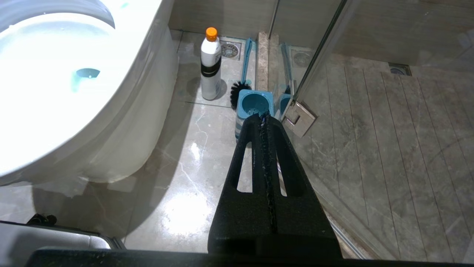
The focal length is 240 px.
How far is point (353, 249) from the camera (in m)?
0.636
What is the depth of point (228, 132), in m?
0.825
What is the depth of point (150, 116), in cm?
70.0
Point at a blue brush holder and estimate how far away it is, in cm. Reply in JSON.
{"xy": [256, 100], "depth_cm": 71.9}
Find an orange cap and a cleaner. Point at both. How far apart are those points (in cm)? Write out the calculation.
Orange cap: pixel (211, 32), depth ≈ 67.0 cm
Cleaner: pixel (211, 50), depth ≈ 69.4 cm
Difference in the image plane ≈ 4.4 cm
Depth difference = 69.4 − 67.0 = 2.4 cm
Straight-line distance = √(difference in the image plane² + depth difference²) = √(4.4² + 2.4²) = 5.0 cm
